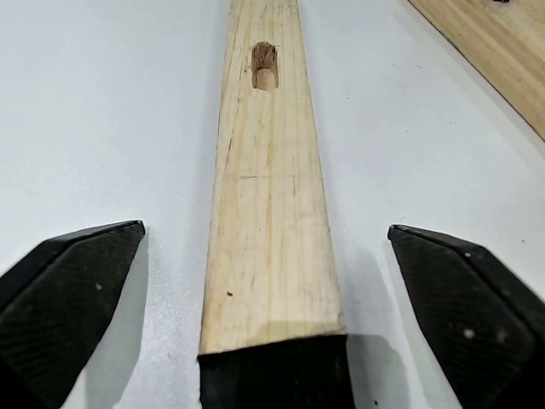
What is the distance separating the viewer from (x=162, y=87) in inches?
4.97

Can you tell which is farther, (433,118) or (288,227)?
(433,118)

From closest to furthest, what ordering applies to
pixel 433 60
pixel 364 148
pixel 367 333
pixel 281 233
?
pixel 281 233, pixel 367 333, pixel 364 148, pixel 433 60

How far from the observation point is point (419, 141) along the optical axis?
0.421ft

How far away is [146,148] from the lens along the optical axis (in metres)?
0.111

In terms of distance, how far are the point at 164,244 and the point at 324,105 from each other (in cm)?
10.1

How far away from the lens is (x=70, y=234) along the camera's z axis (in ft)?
0.228

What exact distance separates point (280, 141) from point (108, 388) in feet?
0.293

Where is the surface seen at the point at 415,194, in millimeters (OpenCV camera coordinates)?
(63, -10, 114)

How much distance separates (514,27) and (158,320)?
0.224m

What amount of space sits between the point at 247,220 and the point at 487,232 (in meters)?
0.106

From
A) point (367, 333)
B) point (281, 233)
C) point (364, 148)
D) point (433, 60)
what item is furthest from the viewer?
point (433, 60)

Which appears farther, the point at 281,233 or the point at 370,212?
the point at 370,212

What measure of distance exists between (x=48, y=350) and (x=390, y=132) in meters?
0.148

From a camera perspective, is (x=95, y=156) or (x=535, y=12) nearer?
(x=95, y=156)

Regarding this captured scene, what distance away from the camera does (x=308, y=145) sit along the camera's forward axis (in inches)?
3.34

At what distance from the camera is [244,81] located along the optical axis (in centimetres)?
10.0

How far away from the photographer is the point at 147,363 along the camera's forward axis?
0.254ft

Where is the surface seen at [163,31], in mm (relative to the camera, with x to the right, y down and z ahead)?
(-61, -104, 144)

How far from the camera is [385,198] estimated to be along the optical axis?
111 millimetres

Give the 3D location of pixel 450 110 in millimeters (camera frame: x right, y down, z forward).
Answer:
(98, -59, 142)

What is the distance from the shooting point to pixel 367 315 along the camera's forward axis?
88 mm

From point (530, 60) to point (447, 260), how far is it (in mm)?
142
